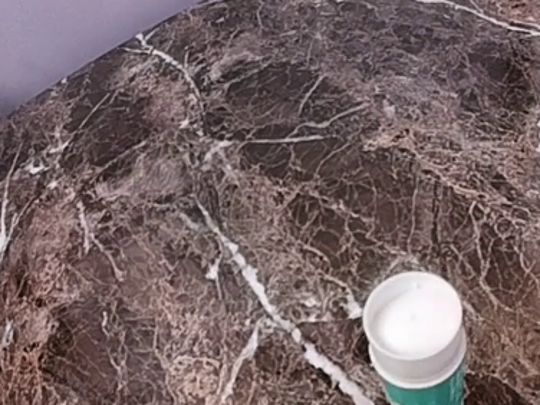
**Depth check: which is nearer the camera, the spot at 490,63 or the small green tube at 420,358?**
The small green tube at 420,358

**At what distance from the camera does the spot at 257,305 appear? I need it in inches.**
8.2 in

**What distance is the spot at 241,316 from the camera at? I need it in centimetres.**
20.8 cm

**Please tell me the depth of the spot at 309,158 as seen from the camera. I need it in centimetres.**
25.7 cm

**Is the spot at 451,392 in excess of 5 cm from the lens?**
Yep

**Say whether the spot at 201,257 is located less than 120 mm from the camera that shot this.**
Nope

